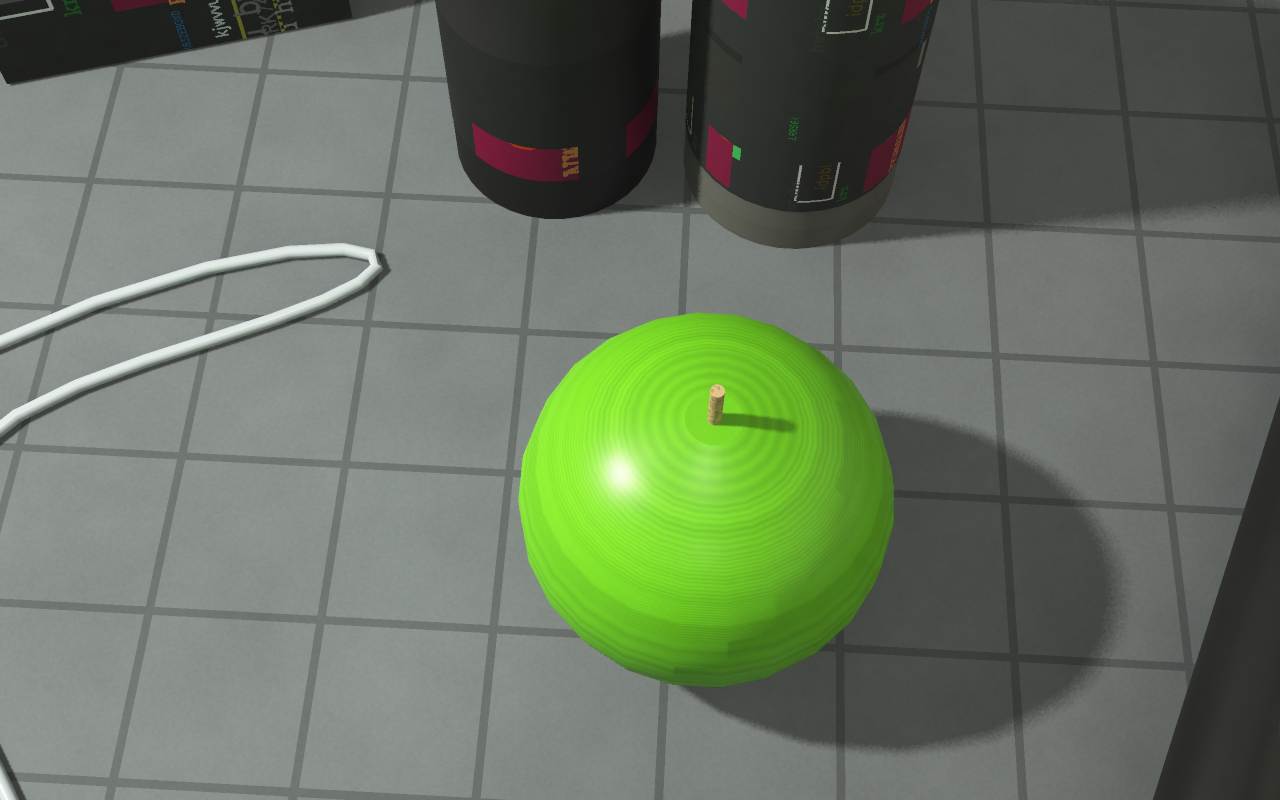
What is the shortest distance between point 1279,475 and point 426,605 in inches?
6.94

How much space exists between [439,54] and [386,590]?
14.4cm

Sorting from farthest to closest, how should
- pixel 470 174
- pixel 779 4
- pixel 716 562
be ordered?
pixel 470 174
pixel 779 4
pixel 716 562

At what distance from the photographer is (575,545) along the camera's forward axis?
0.279 metres

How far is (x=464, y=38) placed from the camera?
1.076 feet

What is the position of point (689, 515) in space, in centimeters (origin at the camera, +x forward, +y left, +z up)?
(27.0, -0.8, -2.0)

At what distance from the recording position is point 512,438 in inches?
13.64

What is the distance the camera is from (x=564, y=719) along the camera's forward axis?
12.47 inches

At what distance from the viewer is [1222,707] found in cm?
29.6

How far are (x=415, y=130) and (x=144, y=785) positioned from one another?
166 millimetres

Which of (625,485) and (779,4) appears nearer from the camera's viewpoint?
(625,485)

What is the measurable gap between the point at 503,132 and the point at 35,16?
0.120 meters

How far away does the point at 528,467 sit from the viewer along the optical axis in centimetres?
29.3

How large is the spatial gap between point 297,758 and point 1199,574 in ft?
0.622

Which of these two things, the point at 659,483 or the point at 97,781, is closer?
the point at 659,483

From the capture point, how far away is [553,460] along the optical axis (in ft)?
0.931

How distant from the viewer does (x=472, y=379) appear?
35.3cm

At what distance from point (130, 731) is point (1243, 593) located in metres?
0.221

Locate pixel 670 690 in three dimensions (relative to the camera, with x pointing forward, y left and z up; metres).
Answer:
(0.320, -0.006, -0.059)

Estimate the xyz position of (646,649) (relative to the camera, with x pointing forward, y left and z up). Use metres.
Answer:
(0.282, -0.001, -0.045)

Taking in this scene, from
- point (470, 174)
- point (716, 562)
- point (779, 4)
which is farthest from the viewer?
point (470, 174)

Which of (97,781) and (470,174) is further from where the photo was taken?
(470,174)

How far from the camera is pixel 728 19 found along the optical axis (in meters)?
0.314
